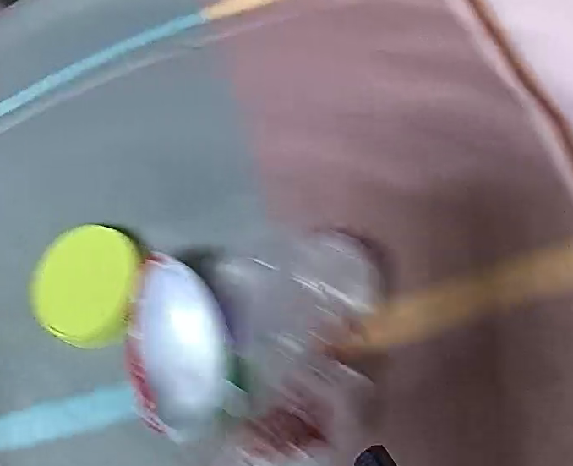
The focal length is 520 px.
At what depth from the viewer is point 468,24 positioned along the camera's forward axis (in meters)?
0.248

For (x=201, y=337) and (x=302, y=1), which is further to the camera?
(x=302, y=1)

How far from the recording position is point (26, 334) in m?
0.221

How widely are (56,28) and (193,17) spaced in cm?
10.4

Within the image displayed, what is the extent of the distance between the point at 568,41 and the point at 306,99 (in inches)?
5.55

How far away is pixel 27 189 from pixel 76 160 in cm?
3.3

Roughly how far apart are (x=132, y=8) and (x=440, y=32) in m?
0.188

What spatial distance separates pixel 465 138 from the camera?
22.2cm

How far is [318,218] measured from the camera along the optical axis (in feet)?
0.721

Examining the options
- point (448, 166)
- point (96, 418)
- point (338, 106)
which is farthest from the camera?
point (338, 106)

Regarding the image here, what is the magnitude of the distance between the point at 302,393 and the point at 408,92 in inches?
5.96

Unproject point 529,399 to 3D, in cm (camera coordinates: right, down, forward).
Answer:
(9.3, 5.6, 17.2)

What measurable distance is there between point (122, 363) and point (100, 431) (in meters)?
0.031

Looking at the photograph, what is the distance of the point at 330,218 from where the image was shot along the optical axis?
219mm

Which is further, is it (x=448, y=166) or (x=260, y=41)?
(x=260, y=41)

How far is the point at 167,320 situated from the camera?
0.170 meters

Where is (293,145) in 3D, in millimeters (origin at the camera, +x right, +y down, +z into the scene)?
(4, -40, 238)

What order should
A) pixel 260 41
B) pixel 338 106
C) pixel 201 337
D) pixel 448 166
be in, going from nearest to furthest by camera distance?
pixel 201 337
pixel 448 166
pixel 338 106
pixel 260 41

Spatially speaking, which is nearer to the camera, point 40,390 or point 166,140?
point 40,390

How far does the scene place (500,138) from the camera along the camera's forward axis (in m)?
0.219

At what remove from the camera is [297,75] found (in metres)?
0.255

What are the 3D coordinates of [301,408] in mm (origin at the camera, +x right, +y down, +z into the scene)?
(6, 54, 156)

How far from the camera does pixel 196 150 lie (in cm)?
24.7
